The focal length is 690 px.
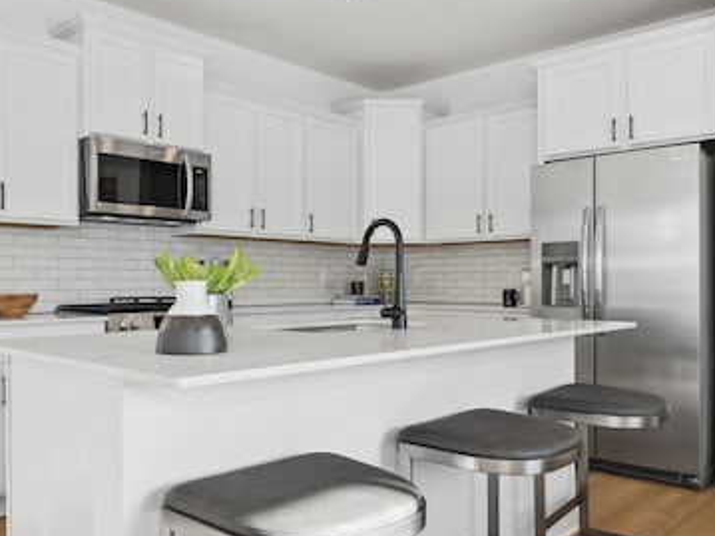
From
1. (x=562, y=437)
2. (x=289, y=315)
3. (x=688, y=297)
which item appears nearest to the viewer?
(x=562, y=437)

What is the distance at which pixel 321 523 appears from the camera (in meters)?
1.32

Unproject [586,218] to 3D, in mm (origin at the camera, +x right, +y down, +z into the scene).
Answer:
(1358, -297, 4211)

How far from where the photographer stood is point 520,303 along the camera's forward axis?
17.4 feet

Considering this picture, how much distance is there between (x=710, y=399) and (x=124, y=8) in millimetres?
4122

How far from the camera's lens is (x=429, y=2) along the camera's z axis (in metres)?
4.26

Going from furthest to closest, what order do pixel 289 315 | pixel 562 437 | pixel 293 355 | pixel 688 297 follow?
pixel 289 315 > pixel 688 297 > pixel 562 437 > pixel 293 355

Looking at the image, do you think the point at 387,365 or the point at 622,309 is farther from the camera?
the point at 622,309

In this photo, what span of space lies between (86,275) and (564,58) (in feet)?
10.8

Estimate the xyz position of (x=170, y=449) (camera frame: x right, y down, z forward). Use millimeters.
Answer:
(-432, 417, 1562)

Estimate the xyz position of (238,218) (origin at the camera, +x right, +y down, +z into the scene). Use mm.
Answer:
(-822, -339, 4672)

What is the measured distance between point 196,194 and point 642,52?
9.16 ft

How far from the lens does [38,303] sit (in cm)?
382

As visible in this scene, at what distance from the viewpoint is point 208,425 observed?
1.64 meters

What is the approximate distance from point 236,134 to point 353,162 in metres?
1.16

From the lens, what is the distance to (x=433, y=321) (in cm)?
304

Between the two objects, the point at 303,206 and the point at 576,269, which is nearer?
the point at 576,269

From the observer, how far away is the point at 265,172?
4.87m

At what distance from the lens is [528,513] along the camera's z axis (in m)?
2.82

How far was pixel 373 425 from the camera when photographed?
2111mm

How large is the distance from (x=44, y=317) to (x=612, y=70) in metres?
3.55

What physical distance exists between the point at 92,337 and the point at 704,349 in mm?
3211
